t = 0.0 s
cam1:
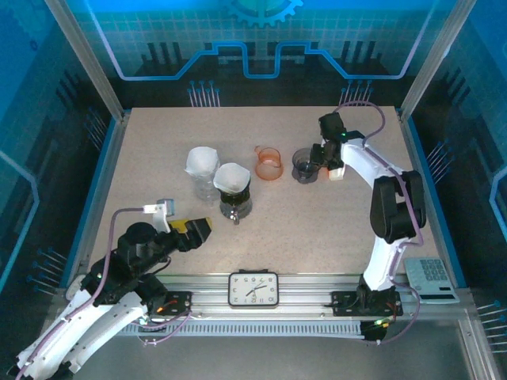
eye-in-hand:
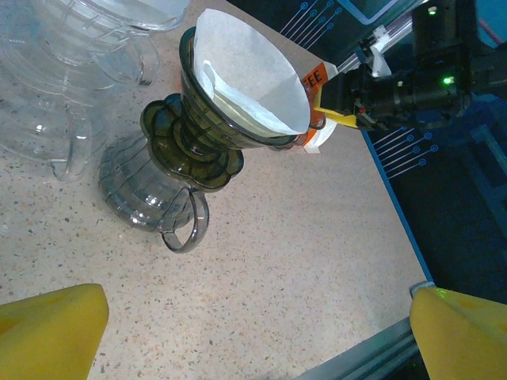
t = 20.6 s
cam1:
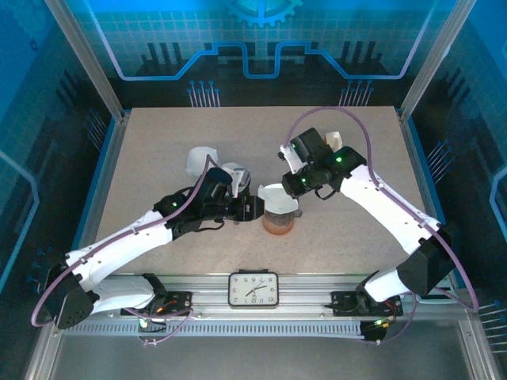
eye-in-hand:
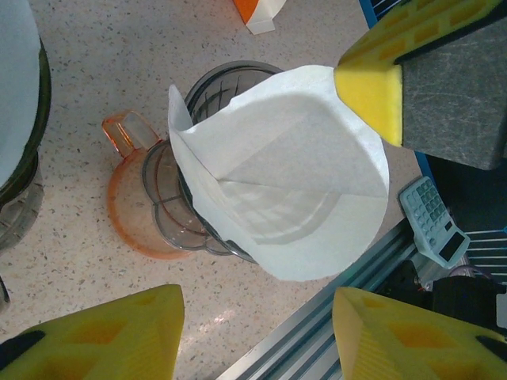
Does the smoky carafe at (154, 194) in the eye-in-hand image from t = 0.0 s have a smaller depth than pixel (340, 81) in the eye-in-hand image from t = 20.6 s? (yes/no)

no

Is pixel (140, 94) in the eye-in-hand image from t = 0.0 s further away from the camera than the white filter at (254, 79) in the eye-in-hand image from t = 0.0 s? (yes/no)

yes

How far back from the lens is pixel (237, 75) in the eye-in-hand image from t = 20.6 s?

approximately 15.8 cm

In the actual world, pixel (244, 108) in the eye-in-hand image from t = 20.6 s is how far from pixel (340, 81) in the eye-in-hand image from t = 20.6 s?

approximately 4.4 cm

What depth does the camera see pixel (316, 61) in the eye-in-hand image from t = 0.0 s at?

approximately 86.6 cm

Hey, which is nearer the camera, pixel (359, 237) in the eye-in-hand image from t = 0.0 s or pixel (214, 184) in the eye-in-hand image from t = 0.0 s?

pixel (214, 184) in the eye-in-hand image from t = 0.0 s

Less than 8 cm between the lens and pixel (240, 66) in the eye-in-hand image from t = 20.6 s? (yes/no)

no

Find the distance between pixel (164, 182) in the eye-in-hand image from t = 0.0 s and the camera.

approximately 25.8 cm

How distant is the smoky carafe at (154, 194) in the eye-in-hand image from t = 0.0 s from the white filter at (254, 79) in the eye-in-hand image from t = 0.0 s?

approximately 12.9 cm

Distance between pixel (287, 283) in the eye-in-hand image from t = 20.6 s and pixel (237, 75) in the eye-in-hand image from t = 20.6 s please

approximately 26.0 cm

